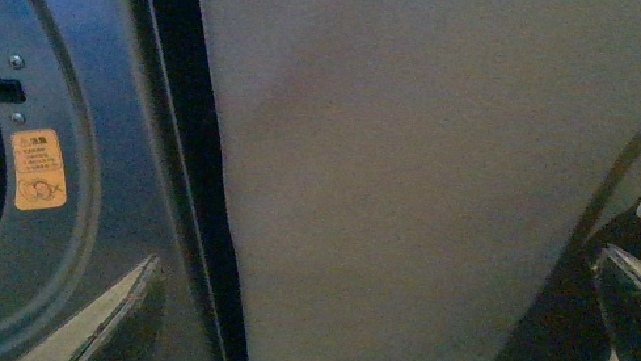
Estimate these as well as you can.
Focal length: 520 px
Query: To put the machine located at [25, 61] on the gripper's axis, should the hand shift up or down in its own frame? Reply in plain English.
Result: Move down.
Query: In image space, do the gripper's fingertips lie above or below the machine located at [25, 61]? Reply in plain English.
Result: In the photo, the gripper's fingertips are below the machine located at [25, 61].
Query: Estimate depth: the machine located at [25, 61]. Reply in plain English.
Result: Approximately 30 cm.
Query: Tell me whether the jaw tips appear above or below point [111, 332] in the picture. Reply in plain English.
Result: The jaw tips appear above point [111, 332] in the picture.
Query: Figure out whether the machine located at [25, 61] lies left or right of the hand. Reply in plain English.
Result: The machine located at [25, 61]? left.
